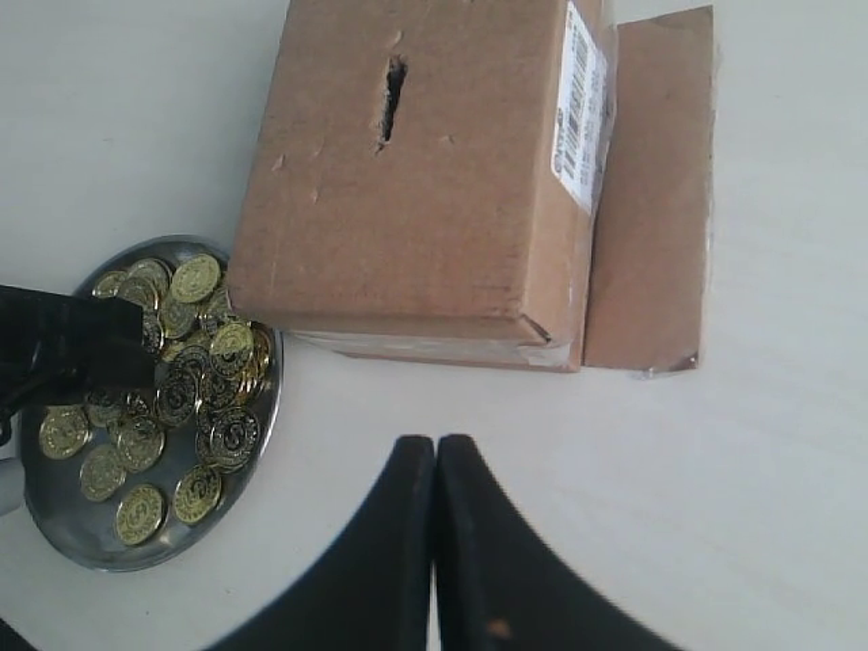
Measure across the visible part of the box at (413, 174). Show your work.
Real size: about 20.6 cm
Opposite edges: (256, 164), (705, 193)
Apparent size = sqrt((705 - 256)^2 + (193 - 164)^2) = 450 px
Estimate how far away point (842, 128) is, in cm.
30.8
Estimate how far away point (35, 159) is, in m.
0.522
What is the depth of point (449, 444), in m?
0.112
